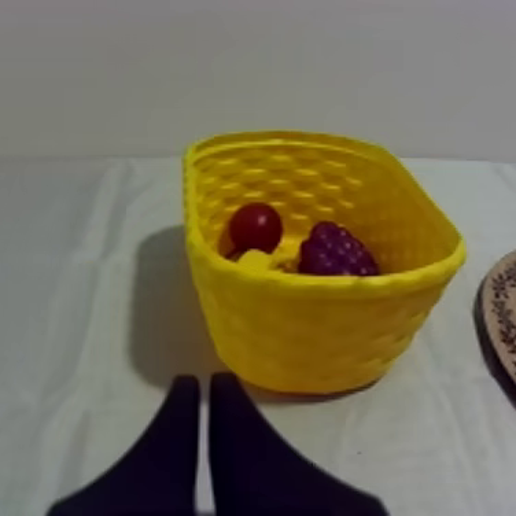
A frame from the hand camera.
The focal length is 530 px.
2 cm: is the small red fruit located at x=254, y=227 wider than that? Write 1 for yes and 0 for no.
1
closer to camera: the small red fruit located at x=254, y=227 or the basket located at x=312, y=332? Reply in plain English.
That's the basket.
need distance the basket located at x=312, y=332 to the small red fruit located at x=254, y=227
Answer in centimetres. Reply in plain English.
Looks like 17.6 cm.
